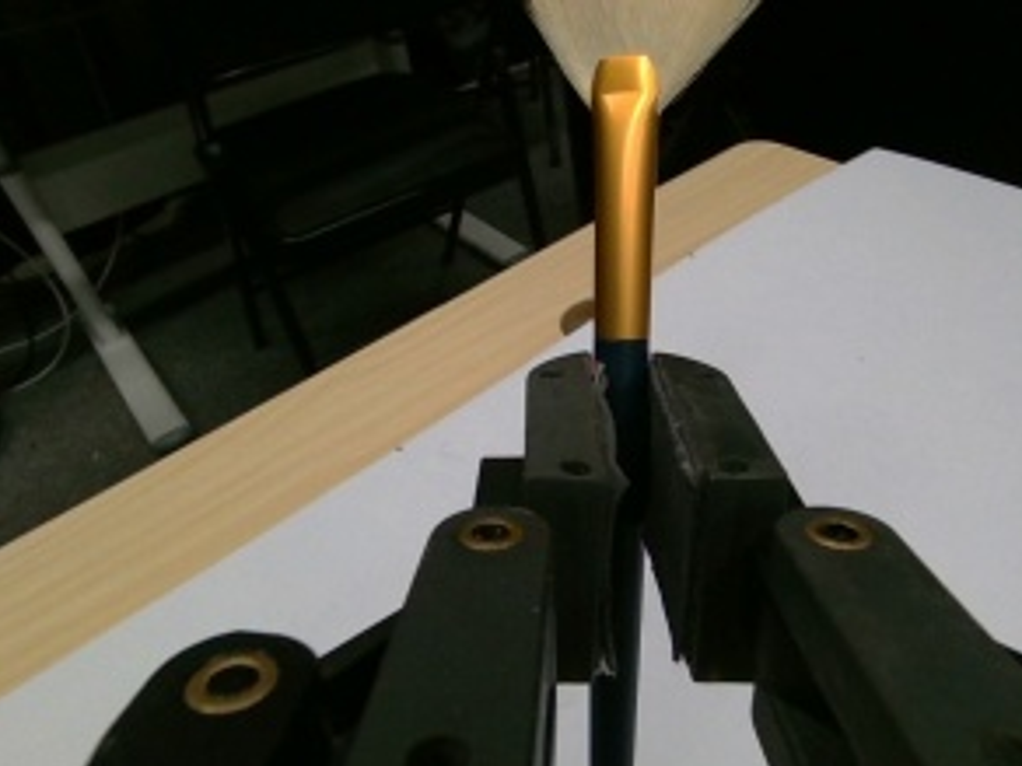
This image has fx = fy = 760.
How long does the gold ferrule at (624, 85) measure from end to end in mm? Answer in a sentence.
The estimated length of the gold ferrule at (624, 85) is 35 millimeters.
